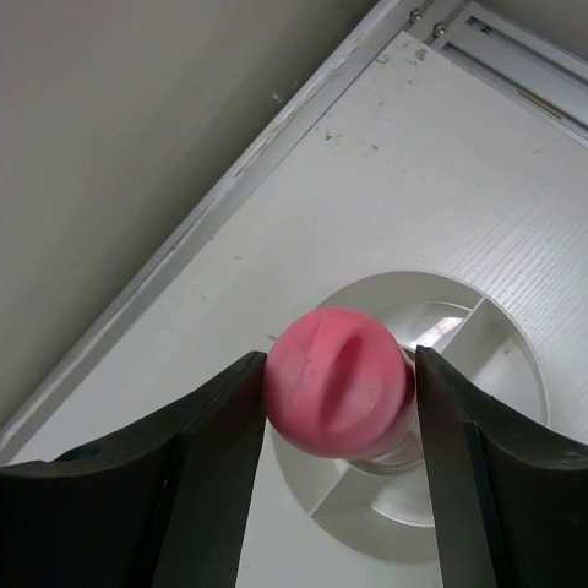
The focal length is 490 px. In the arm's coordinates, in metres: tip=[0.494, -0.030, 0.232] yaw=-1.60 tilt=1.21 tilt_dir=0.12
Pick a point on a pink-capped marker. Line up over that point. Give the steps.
Pink-capped marker: pixel (331, 397)
Going straight down, the gripper lands at: (341, 360)
Gap right in the image: about 0.001 m
Gap up in the image: about -0.013 m
Image right, in the arm's axes = (cos(yaw), sin(yaw)) = (cos(-1.60), sin(-1.60)) = (-0.029, -1.000)
Image up, in the arm's axes = (-sin(yaw), cos(yaw)) = (1.000, -0.029)
Move = gap right * image right + gap up * image up = 0.001 * (-0.029, -1.000) + (-0.013) * (1.000, -0.029) = (-0.013, -0.001) m
New position = tip + move = (0.494, -0.030) + (-0.013, -0.001) = (0.481, -0.031) m
Distance to move = sqrt((-0.013)^2 + (-0.001)^2) = 0.013 m
Lined up before moving (within 0.02 m)? 0.013 < 0.02, so yes
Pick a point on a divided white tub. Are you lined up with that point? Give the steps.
Divided white tub: pixel (518, 368)
Going straight down, the gripper lands at: (341, 360)
Gap right in the image: about 0.040 m
Gap up in the image: about 0.025 m
Image right, in the arm's axes = (cos(yaw), sin(yaw)) = (cos(-1.60), sin(-1.60)) = (-0.029, -1.000)
Image up, in the arm's axes = (-sin(yaw), cos(yaw)) = (1.000, -0.029)
Move = gap right * image right + gap up * image up = 0.040 * (-0.029, -1.000) + 0.025 * (1.000, -0.029) = (0.024, -0.041) m
New position = tip + move = (0.494, -0.030) + (0.024, -0.041) = (0.518, -0.071) m
Distance to move = sqrt(0.024^2 + (-0.041)^2) = 0.048 m
Lined up (within 0.02 m)? 0.048 >= 0.02, so no
